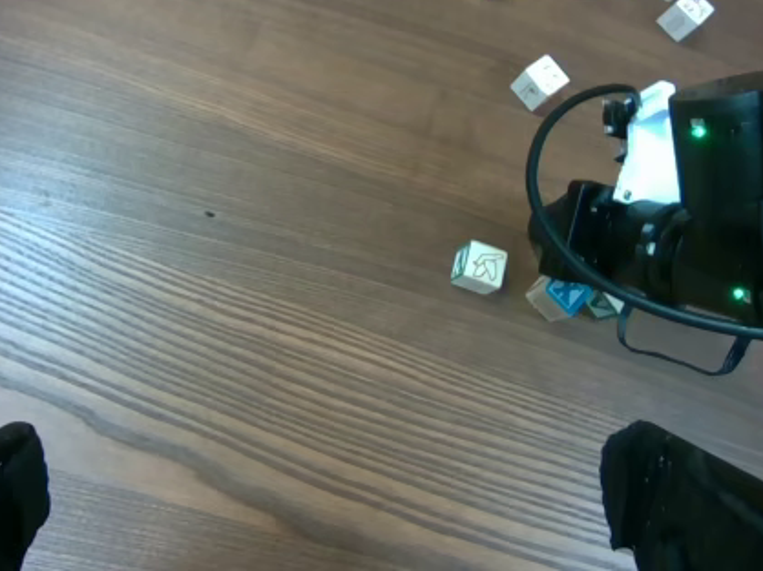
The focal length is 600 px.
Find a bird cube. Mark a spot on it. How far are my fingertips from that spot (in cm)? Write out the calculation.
Where the fingertips would meet: at (330, 453), depth ≈ 9.5 cm
Bird cube: at (482, 261), depth ≈ 44.1 cm
Forward = object depth - fingertip depth = 44.1 - 9.5 = 34.6 cm
Right of the fingertips ≈ 11.0 cm
Down from the fingertips ≈ -2.1 cm
Total distance = √(forward² + right² + down²) = √(34.6² + 11.0² + (-2.1)²) = 36.4 cm
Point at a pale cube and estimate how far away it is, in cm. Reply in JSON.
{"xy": [689, 13], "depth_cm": 55.1}
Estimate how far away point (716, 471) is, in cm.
7.4
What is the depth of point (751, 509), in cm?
6.7
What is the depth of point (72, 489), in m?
0.378
